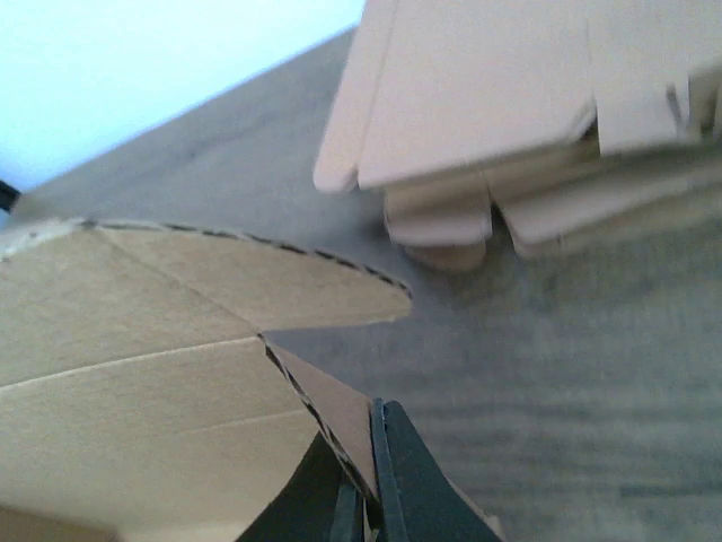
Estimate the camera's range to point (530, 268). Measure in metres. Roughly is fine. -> 0.21 metres
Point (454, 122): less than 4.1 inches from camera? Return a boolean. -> False
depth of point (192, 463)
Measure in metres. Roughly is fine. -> 0.13 metres
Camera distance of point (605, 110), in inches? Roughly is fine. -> 8 inches
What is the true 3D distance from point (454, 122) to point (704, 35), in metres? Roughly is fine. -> 0.11 metres
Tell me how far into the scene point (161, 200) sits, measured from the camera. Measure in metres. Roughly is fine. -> 0.43 metres
